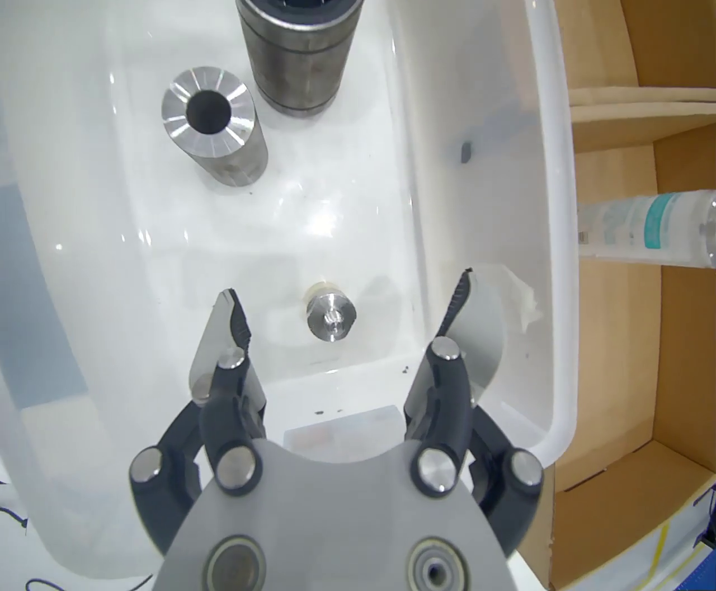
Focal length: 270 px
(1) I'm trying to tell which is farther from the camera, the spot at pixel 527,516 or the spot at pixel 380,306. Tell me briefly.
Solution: The spot at pixel 380,306 is the farther one.
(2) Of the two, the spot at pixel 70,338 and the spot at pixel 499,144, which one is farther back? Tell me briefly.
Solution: The spot at pixel 70,338, I'd say.
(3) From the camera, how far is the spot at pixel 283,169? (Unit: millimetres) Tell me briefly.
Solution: Depth: 163 mm.
